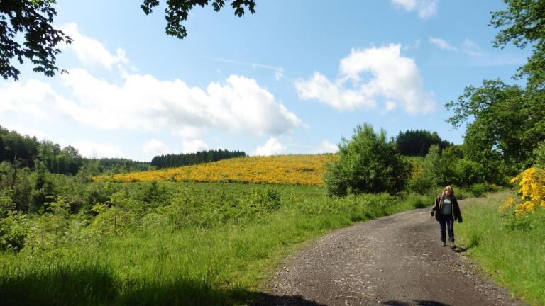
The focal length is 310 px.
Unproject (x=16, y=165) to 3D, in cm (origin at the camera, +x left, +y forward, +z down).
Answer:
(4145, 4975, 201)

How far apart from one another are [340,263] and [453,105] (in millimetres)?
21483

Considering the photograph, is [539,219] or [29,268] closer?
[29,268]

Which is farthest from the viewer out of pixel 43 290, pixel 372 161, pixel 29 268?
pixel 372 161

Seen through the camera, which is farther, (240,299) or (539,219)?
(539,219)

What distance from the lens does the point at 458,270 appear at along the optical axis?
7543 millimetres

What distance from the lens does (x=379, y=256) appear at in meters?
8.80

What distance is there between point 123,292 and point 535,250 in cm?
914

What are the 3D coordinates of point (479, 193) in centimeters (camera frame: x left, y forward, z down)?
(-2531, 3756, 491)

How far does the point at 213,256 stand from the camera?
25.3ft

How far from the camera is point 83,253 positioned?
844cm

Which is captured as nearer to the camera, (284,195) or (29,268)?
(29,268)

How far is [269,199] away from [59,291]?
730 inches

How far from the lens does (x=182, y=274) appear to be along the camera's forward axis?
20.8 feet

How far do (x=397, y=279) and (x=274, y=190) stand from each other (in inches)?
808

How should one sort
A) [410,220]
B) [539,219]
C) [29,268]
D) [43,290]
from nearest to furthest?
[43,290] < [29,268] < [539,219] < [410,220]

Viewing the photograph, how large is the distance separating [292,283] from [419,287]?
2576 millimetres

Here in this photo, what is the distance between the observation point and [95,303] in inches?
194

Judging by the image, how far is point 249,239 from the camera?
9852mm

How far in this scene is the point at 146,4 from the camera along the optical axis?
248 inches

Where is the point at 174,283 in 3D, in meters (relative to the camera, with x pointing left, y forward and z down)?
(1.80, 5.66, 2.42)

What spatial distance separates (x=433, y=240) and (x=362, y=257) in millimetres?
3937

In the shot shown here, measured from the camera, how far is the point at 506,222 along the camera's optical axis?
32.4 ft
